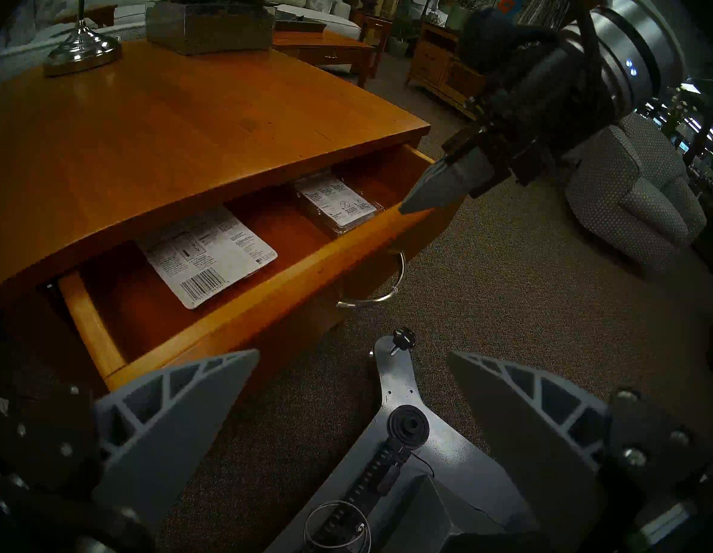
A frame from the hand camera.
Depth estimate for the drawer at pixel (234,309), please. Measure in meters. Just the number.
0.182
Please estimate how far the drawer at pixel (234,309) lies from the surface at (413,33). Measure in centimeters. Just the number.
562.5
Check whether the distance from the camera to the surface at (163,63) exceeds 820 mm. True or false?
False
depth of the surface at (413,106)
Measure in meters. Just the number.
2.553
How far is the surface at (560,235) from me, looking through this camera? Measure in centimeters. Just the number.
166.4
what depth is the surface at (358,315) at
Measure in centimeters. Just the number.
93.4
